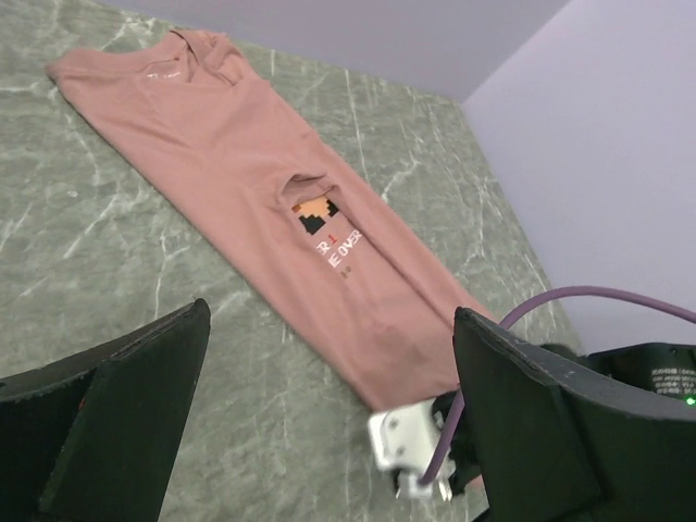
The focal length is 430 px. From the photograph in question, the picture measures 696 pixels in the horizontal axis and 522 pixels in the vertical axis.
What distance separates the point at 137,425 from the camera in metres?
0.10

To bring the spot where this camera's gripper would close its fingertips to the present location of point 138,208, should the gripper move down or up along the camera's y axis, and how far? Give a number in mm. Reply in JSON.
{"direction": "up", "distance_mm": 73}

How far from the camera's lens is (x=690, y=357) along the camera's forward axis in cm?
28.0

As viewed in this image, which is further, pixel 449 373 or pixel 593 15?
pixel 593 15

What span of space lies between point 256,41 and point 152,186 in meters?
0.33

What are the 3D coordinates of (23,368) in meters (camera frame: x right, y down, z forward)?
(-0.241, 0.078, 0.314)

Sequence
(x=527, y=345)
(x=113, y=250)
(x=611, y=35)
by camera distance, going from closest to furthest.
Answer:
(x=527, y=345) < (x=113, y=250) < (x=611, y=35)

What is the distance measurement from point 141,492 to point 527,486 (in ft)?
0.29

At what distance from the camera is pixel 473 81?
0.93 metres

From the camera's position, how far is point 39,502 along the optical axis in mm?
73

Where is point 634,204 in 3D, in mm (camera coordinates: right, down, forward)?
(507, -103, 741)

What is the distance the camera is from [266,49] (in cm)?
65.3

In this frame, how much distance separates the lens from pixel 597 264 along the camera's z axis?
2.604 feet

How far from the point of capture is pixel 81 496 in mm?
80

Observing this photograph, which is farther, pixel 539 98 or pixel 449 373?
pixel 539 98

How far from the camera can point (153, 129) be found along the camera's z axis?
1.546 feet

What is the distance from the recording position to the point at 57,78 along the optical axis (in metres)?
0.43

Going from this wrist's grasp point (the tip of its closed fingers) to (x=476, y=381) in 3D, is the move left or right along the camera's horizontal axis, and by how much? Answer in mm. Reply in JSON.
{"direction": "right", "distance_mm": 43}

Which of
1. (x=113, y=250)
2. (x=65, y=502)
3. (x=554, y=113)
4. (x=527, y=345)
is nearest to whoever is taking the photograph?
(x=65, y=502)

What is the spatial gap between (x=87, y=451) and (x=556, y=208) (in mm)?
905

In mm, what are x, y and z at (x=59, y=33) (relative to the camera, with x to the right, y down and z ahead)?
(-312, -250, 457)

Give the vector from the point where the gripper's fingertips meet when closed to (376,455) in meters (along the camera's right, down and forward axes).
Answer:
(0.028, 0.123, 0.161)

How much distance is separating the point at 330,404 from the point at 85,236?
0.934 feet

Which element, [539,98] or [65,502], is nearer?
[65,502]

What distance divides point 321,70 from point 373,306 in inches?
16.67

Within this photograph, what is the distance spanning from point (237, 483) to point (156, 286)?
7.50 inches

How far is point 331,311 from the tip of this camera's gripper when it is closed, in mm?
352
